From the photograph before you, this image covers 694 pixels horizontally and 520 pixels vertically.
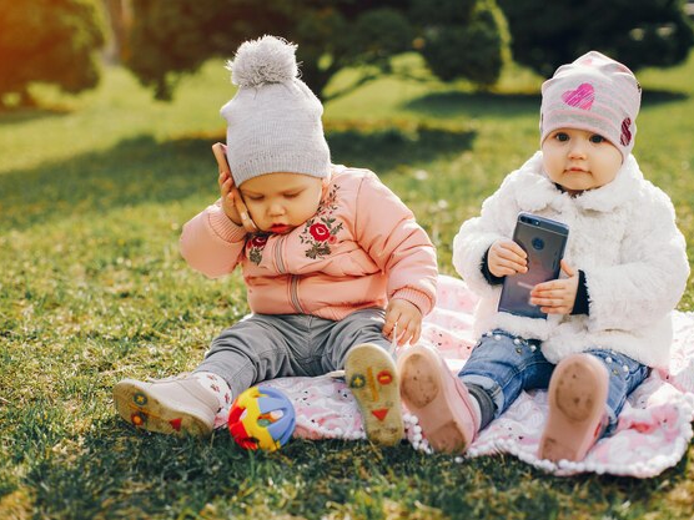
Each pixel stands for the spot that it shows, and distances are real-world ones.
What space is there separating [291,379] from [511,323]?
82 cm

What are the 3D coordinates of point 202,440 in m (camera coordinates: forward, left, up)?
(2.32, 0.44, -0.56)

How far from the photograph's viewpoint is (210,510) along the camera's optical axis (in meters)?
1.98

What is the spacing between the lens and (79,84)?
42.8 feet

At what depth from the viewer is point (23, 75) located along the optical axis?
13370 millimetres

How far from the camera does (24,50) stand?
13.0 meters

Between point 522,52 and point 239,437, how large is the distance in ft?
39.0

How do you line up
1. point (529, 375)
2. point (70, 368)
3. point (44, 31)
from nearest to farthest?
1. point (529, 375)
2. point (70, 368)
3. point (44, 31)

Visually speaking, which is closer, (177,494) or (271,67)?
(177,494)

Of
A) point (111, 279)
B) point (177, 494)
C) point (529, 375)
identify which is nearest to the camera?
point (177, 494)

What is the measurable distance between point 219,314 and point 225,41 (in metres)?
5.07

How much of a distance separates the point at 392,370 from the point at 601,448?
630 millimetres

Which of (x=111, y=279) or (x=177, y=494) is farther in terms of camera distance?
(x=111, y=279)

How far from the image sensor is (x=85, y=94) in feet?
48.9

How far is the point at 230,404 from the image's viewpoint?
2.49 metres

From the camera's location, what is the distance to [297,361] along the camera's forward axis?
9.13 feet

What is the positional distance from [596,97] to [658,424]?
105cm

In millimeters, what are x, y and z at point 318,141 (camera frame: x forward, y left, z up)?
(2655, 99, 420)

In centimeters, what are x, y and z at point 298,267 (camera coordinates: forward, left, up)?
(273, 17, -3)

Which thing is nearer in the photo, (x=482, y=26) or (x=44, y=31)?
(x=482, y=26)

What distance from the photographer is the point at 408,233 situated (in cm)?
273

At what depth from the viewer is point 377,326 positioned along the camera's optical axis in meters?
2.69

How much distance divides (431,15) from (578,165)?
18.8ft
